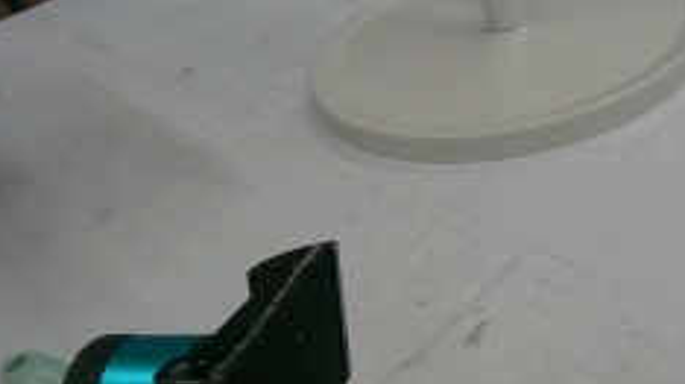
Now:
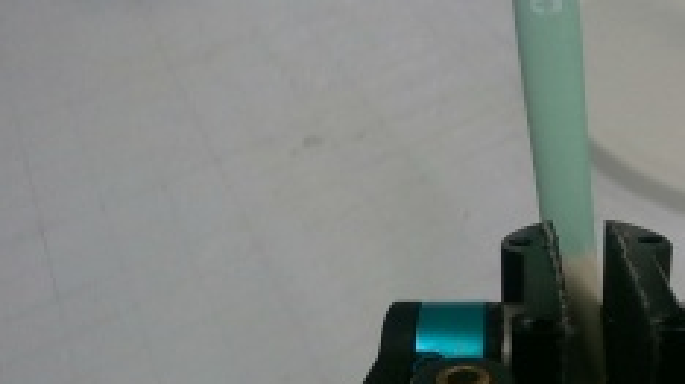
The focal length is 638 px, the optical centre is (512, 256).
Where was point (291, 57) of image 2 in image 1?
[85, 160]
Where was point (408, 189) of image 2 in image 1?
[198, 223]
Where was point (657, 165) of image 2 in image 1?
[421, 128]
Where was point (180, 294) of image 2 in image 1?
out of view
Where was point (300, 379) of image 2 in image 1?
out of view
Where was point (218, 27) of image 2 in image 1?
[14, 159]
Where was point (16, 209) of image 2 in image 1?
out of view
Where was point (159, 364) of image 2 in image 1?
out of view
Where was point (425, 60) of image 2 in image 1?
[214, 124]
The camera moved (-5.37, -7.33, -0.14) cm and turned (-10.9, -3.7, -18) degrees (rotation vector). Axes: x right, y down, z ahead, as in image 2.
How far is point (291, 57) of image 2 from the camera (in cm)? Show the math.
Match in image 1: (85, 160)
Lens distortion: small
With the camera's turn undone = (85, 160) rotated by (10.9, 3.7, 18) degrees = (186, -89)
Parallax in y = -89 - 57 = -146 px
Pixels from centre = -89 - 256 = -345 px
Depth = (focal length * move down - pixels from centre * move ahead) / parallax = (638 * (-7.33) - (-345) * (-0.14)) / (-146) = (-4676.54 - 48.3) / (-146) = -4724.84 / (-146) = 32.4 cm
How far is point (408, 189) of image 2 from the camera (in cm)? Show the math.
Match in image 1: (198, 223)
Lens distortion: small
With the camera's turn undone = (198, 223) rotated by (10.9, 3.7, 18) degrees = (280, 11)
Parallax in y = 11 - 189 = -178 px
Pixels from centre = 11 - 256 = -245 px
Depth = (focal length * move down - pixels from centre * move ahead) / parallax = (638 * (-7.33) - (-245) * (-0.14)) / (-178) = (-4676.54 - 34.3) / (-178) = -4710.84 / (-178) = 26.5 cm
